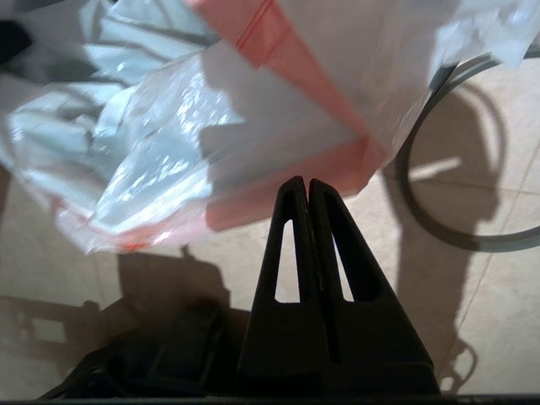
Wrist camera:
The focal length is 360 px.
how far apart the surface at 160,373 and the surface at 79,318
290 mm
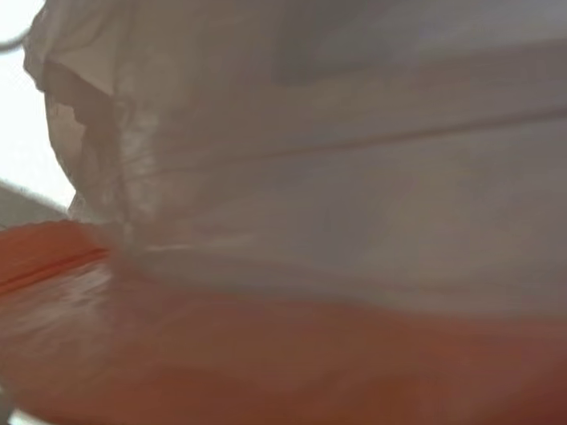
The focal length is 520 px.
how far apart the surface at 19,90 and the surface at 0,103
16 mm
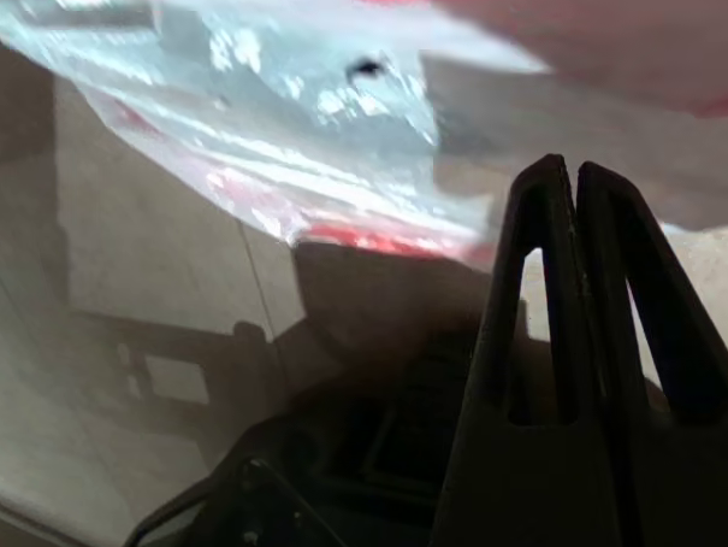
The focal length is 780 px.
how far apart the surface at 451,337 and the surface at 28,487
792 mm
